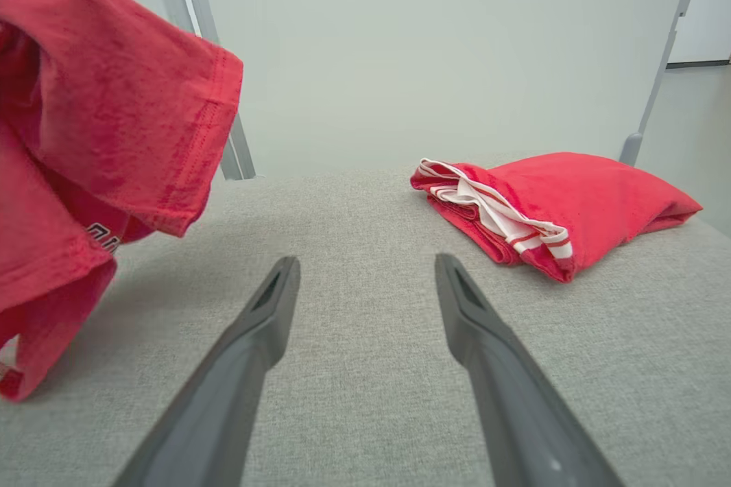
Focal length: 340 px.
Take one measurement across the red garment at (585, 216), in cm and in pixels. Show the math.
Real size ≈ 22.2 cm
Opposite edges: (452, 222), (698, 211)
Size in pixels = √((698 − 452)² + (222 − 211)²) = 246 px
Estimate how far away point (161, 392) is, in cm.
20.1
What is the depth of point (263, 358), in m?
0.079
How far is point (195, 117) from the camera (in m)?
0.198
